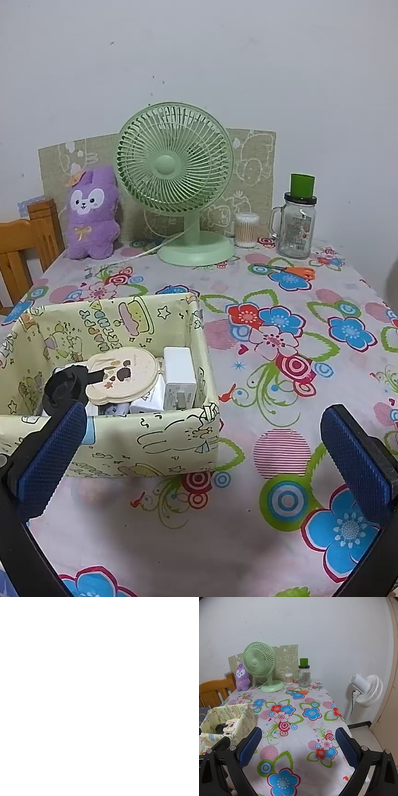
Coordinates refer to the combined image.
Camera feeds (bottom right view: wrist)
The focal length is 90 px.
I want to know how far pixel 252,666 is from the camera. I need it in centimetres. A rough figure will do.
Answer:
Approx. 47 centimetres.
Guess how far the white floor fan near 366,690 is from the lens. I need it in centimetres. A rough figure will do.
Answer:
Approx. 58 centimetres.
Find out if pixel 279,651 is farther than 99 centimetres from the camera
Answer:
Nope.
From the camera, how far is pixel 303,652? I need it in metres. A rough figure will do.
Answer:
Approx. 0.64 metres.
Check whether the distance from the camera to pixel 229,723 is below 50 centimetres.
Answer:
Yep.
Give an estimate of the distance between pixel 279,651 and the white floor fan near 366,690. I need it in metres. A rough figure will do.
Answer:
Approx. 0.71 metres.
